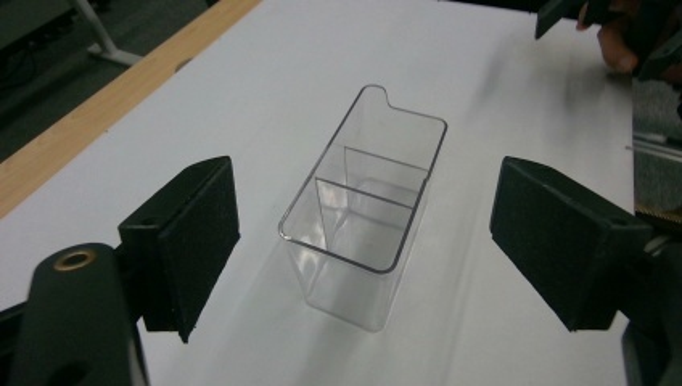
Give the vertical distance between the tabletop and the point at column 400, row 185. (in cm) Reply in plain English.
Its height is 2.5 centimeters.
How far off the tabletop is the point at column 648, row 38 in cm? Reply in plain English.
It's 5.8 centimeters up.
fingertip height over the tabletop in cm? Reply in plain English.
The tips are 16.5 centimeters up.
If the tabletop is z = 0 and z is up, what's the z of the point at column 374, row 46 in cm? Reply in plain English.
Its height is 0.0 centimeters.
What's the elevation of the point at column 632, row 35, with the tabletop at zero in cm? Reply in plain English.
Its height is 5.3 centimeters.
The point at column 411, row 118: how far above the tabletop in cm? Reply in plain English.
It's 8.7 centimeters up.
